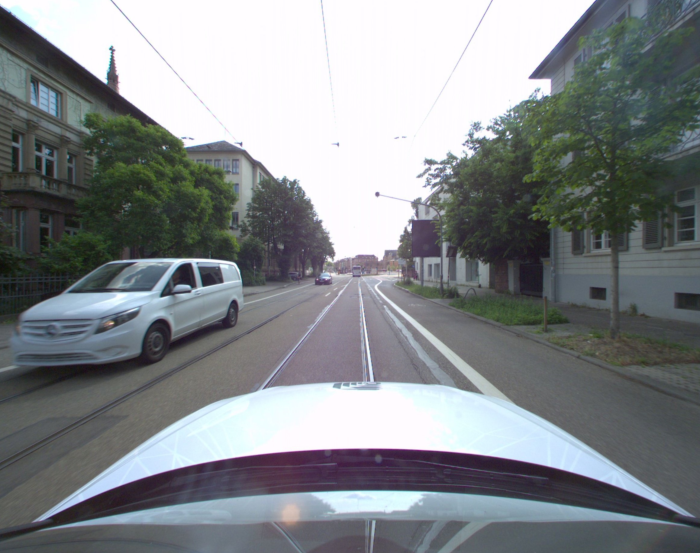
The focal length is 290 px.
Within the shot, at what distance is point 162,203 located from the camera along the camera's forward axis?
540 inches

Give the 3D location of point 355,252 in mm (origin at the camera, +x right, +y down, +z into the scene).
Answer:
(1396, -6380, 77805)

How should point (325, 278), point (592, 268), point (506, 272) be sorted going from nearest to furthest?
1. point (592, 268)
2. point (506, 272)
3. point (325, 278)

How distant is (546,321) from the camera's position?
8.45m

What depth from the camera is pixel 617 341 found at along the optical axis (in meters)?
5.66

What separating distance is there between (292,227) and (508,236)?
3126 centimetres

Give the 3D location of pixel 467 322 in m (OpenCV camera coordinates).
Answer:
(3.65, 1.39, 9.09)

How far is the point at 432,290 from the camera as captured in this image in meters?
19.2

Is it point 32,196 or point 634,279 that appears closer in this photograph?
point 634,279

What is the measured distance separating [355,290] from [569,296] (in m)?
14.5

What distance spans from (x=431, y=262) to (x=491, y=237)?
29796 millimetres

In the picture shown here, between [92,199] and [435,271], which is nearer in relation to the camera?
[92,199]

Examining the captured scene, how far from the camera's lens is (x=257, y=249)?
105 feet

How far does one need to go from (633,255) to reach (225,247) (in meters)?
19.9

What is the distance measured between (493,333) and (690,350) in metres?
3.30

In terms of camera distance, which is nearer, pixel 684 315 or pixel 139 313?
pixel 139 313

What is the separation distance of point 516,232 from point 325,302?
31.9ft

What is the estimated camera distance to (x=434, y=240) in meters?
24.4

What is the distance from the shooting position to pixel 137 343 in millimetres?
5079

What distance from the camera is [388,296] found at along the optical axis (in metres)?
19.4

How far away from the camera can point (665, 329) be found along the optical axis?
728 centimetres

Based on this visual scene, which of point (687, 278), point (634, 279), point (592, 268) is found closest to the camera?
point (687, 278)

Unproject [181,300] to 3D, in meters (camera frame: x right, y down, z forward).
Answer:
(-3.36, 0.46, 5.87)
